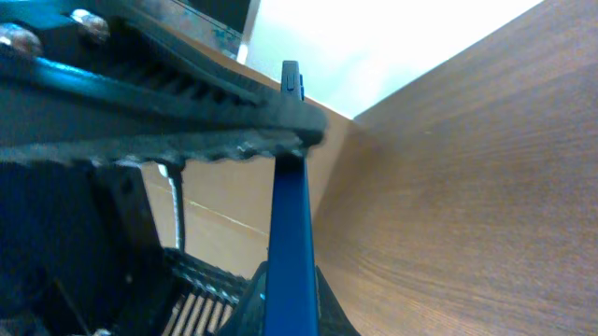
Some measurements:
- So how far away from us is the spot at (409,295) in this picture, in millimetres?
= 385
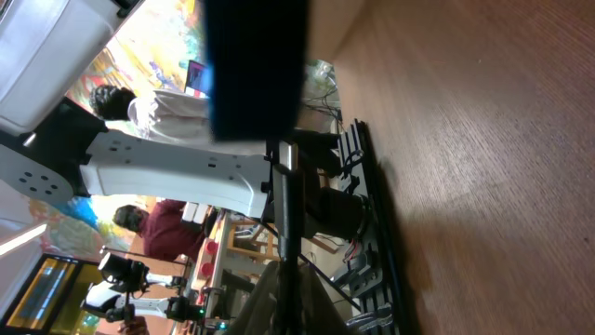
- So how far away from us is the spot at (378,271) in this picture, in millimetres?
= 350
